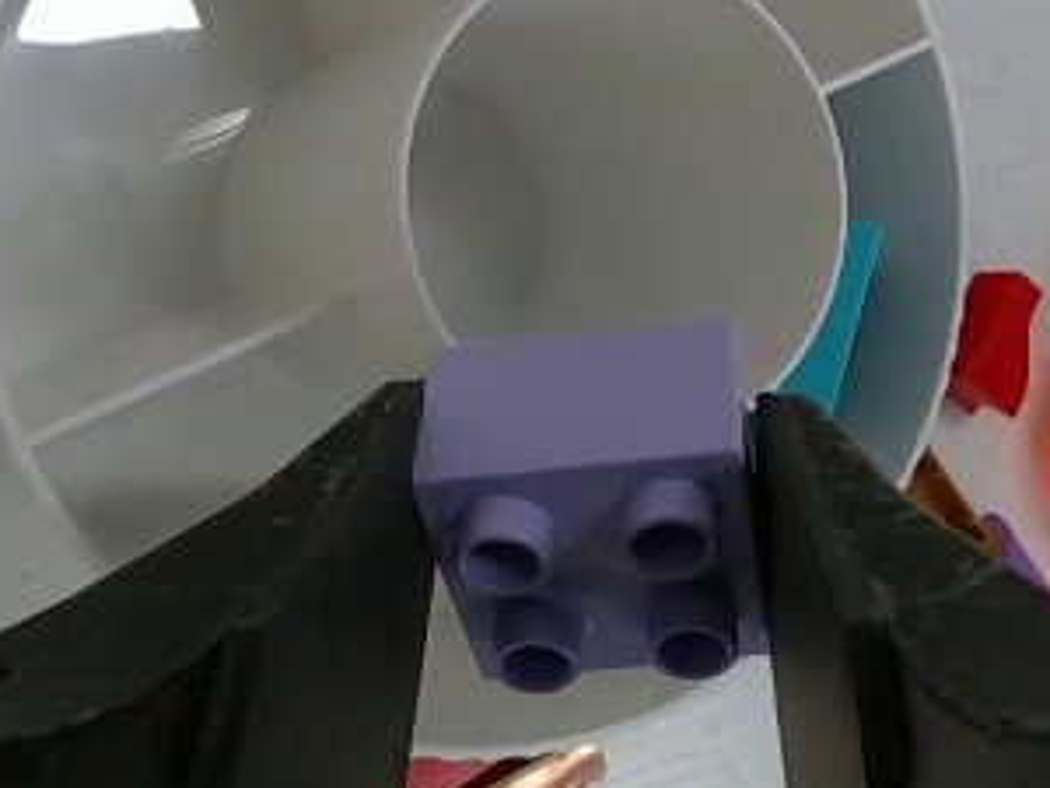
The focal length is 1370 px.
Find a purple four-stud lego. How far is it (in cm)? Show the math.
Location: (586, 530)
Edges: (568, 336), (601, 671)
Size in pixels = sqrt((601 - 568)^2 + (671 - 336)^2) = 337 px
Physical size ≈ 3.6 cm
Distance from the camera = focal length * physical size / size in pixels = 1370 * 3.6 / 337 = 14.6 cm
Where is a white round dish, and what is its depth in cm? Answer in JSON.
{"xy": [47, 78], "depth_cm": 23.2}
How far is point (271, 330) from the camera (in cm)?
17.0
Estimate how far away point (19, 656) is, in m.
0.079
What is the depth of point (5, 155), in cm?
22.7
